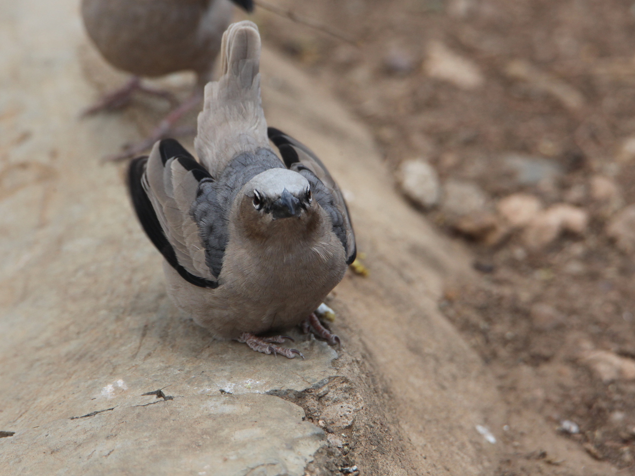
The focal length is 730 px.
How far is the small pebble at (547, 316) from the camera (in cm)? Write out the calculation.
Endpoints: (530, 316), (564, 316)
True size ~ 23.0 cm
Size in the image = 564 - 530 = 34 px
Depth = focal length * true size / size in the image = 730 * 23.0 / 34 = 493.8 cm
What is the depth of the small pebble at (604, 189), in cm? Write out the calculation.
Endpoints: (590, 188), (618, 188)
True size ~ 23.1 cm
Size in the image = 618 - 590 = 28 px
Depth = focal length * true size / size in the image = 730 * 23.1 / 28 = 602.2 cm
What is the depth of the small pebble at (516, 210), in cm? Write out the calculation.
Endpoints: (509, 223), (536, 197)
True size ~ 30.7 cm
Size in the image = sqrt((536 - 509)**2 + (223 - 197)**2) = 37 px
Depth = focal length * true size / size in the image = 730 * 30.7 / 37 = 605.7 cm
